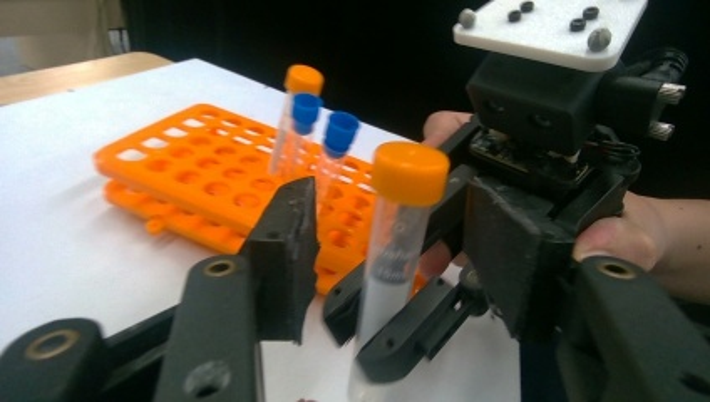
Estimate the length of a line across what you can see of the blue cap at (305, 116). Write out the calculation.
Actual size ≈ 2.2 cm
Edge pixels: (303, 135), (308, 95)
Size in pixels = sqrt((308 - 303)^2 + (135 - 95)^2) = 40 px
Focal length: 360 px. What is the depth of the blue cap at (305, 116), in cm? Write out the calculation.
Distance = focal length * actual size / size in pixels = 360 * 2.2 / 40 = 19.8 cm
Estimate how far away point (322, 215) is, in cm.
24.9
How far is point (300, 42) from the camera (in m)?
1.15
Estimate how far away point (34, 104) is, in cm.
35.5
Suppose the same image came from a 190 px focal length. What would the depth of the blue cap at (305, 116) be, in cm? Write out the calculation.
Distance = focal length * actual size / size in pixels = 190 * 2.2 / 40 = 10.5 cm
